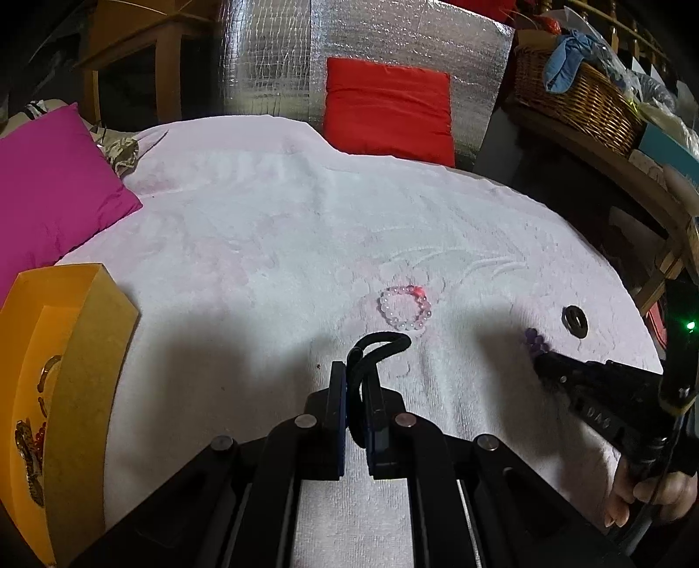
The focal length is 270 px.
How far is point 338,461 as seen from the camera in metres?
0.068

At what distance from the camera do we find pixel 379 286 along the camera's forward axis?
0.800 ft

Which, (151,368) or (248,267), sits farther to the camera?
(248,267)

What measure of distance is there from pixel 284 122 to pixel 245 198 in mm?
275

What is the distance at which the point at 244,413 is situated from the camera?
0.156 m

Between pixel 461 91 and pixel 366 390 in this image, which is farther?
pixel 461 91

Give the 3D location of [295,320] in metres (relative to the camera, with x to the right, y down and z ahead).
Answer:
(-0.043, 0.017, 0.212)

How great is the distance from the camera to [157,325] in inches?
7.31

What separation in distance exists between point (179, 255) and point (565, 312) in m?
0.455

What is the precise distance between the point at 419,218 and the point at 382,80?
24.59 inches

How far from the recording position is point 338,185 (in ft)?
1.278

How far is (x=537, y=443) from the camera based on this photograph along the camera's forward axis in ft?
0.491

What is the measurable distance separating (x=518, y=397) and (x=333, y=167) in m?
0.444

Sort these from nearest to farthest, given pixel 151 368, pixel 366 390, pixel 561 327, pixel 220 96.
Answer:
pixel 366 390
pixel 151 368
pixel 561 327
pixel 220 96

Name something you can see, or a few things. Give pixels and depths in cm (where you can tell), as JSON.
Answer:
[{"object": "yellow box", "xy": [88, 350]}, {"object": "red pillow", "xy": [389, 112], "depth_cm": 62.3}, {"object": "clear bead bracelet", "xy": [404, 308]}, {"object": "basket", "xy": [577, 96]}, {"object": "pale pink towel", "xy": [271, 245], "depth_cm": 27.0}, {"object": "shiny silver sheet", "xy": [280, 57]}]

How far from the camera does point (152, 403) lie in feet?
0.472

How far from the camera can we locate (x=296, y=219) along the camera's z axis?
1.009ft

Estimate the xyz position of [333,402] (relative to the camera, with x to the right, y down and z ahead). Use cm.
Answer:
(-0.5, 3.6, 9.1)
